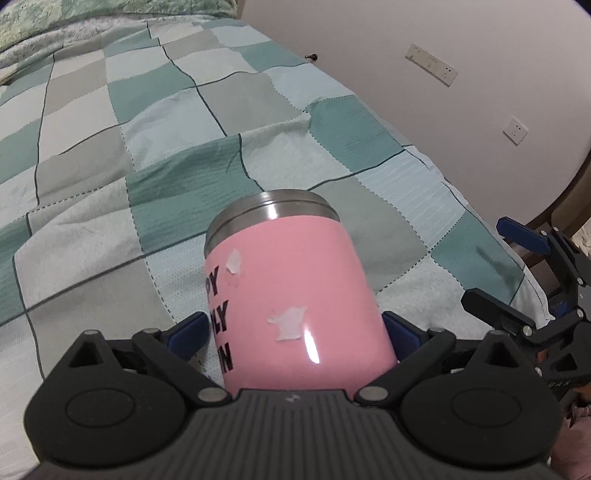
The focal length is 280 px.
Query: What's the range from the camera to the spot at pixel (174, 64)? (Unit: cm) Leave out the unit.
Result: 29.2
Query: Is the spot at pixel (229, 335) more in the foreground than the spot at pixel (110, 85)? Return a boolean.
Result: True
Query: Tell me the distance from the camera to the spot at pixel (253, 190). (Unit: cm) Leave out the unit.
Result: 20.8
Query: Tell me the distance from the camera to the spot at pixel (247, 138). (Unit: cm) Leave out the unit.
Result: 22.8
